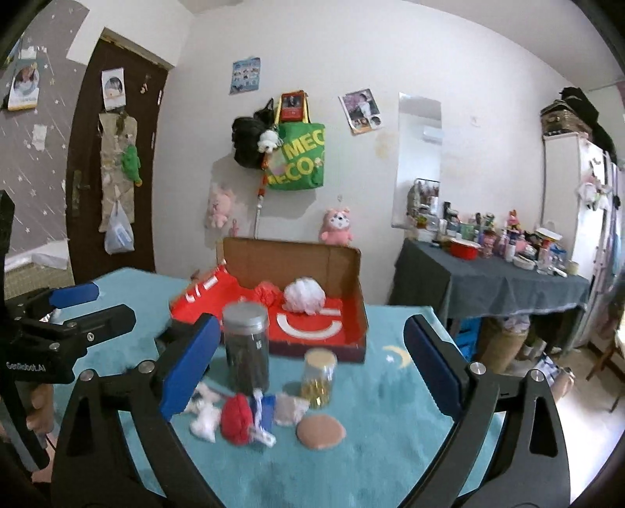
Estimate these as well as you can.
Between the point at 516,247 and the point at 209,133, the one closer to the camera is the point at 516,247.
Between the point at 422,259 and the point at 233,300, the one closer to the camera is the point at 233,300.
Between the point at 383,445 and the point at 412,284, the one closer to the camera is the point at 383,445.
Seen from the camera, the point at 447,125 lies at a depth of 122.2 centimetres.
